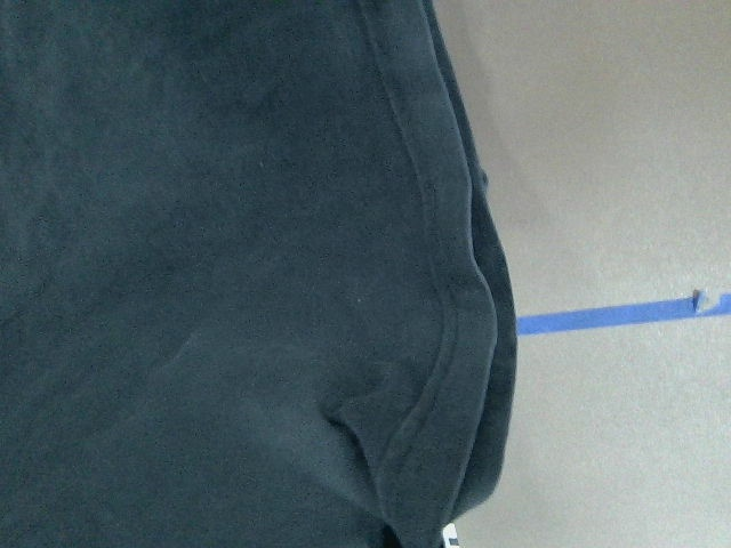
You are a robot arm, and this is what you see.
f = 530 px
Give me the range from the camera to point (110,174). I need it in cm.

About 25.4 cm.

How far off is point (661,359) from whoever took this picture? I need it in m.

About 0.246 m.

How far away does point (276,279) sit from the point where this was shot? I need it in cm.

About 23.5 cm.

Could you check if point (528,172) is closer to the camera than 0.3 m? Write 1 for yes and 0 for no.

1

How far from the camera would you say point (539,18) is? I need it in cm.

About 19.8 cm.

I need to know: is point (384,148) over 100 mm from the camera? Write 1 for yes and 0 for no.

1

